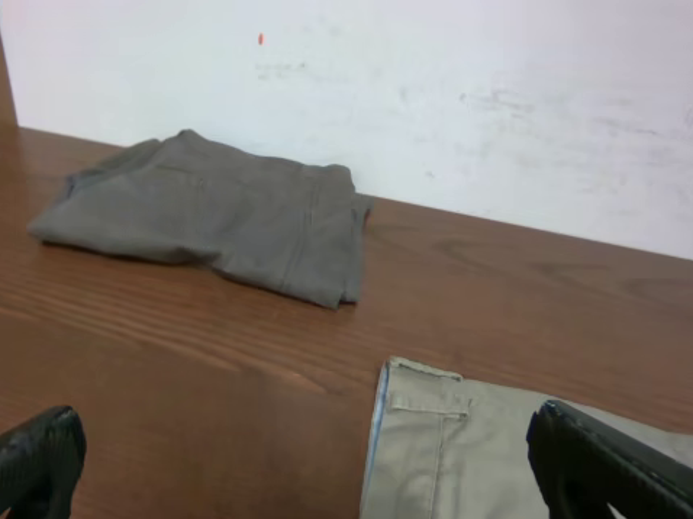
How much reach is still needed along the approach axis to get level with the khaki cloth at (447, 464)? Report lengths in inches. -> 4.9
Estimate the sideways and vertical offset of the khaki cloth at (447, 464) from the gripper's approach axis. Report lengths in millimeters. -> right 82, then down 156
